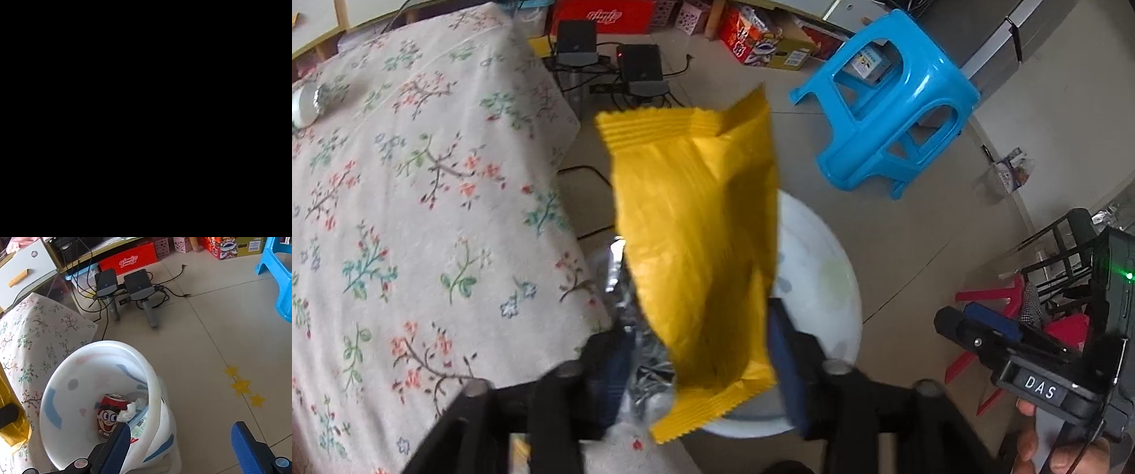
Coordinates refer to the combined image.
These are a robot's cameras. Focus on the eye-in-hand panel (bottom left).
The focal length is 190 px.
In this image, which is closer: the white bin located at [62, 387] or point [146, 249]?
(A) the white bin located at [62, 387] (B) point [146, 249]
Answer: A
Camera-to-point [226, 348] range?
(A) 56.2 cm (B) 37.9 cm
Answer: A
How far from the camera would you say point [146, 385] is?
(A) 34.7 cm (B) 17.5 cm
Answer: A
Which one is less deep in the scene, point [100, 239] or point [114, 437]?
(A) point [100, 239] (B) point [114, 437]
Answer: B
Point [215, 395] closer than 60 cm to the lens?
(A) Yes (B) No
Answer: A
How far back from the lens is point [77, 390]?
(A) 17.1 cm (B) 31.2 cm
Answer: B
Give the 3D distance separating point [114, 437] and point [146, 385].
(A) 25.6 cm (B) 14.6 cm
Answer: A
